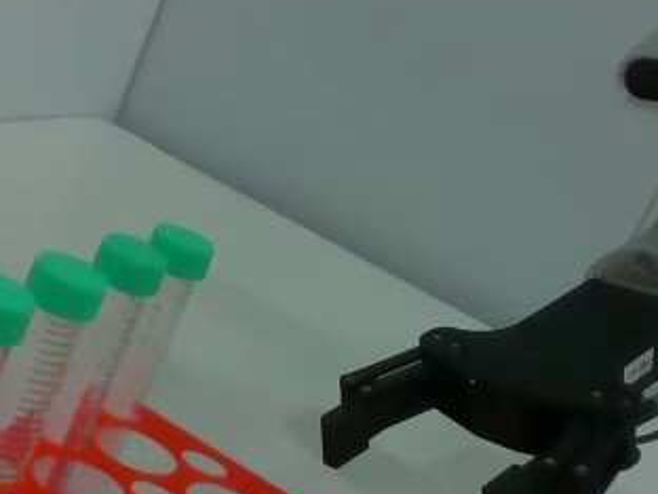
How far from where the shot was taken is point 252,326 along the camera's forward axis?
2.355 feet

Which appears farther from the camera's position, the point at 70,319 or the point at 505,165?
the point at 505,165

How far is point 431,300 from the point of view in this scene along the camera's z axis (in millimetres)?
932

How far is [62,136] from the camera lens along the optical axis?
89.4cm

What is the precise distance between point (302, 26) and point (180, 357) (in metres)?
0.38

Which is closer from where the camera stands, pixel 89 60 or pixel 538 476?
pixel 538 476

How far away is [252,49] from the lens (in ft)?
3.14

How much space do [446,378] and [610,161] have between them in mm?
454

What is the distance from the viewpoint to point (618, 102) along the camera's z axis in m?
0.89

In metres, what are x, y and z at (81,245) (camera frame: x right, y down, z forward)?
(-0.138, -0.001, 0.715)

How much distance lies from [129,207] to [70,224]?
84mm

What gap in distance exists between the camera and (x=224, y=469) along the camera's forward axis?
0.42 m

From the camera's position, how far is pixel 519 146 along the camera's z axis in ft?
3.00

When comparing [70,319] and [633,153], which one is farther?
[633,153]

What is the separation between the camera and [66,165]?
838mm

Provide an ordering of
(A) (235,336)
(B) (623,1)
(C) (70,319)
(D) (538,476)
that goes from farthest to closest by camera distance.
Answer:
(B) (623,1) → (A) (235,336) → (D) (538,476) → (C) (70,319)

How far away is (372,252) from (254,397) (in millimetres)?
348

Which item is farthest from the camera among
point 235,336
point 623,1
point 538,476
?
point 623,1

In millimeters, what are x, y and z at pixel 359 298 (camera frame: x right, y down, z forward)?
(20, 34, 856)

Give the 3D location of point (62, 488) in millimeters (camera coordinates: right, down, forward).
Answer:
(-82, 75, 391)

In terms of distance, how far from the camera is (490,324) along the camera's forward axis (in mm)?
942

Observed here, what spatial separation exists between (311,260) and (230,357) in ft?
0.78

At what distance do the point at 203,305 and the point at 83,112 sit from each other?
0.936 ft
